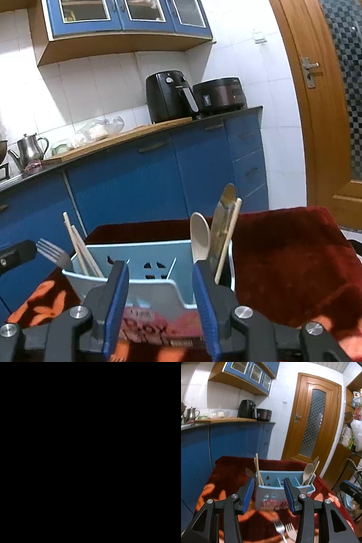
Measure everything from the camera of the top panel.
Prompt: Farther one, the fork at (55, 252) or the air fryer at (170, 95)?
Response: air fryer

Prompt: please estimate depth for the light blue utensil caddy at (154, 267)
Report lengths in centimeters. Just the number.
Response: 27.9

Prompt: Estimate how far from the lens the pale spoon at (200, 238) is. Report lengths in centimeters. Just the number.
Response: 24.2

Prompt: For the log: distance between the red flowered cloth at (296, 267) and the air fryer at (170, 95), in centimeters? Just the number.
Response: 110.3

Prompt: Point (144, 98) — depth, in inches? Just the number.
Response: 58.7

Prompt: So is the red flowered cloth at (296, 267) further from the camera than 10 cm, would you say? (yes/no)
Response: yes

